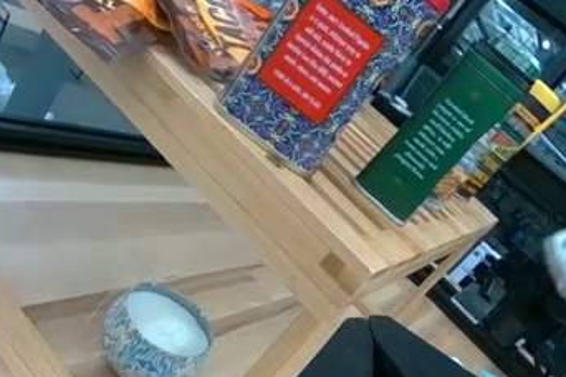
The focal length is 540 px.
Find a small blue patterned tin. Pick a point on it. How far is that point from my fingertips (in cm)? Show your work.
Where the fingertips would meet: at (357, 344), depth ≈ 11.0 cm
Small blue patterned tin: at (366, 2), depth ≈ 18.5 cm
Forward = object depth − fingertip depth = 18.5 − 11.0 = 7.5 cm
Right of the fingertips ≈ 1.0 cm
Down from the fingertips ≈ -10.5 cm
Distance = √(forward² + right² + down²) = √(7.5² + 1.0² + (-10.5)²) = 12.9 cm
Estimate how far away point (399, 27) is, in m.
0.188
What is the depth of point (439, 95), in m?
0.224
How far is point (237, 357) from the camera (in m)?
0.377
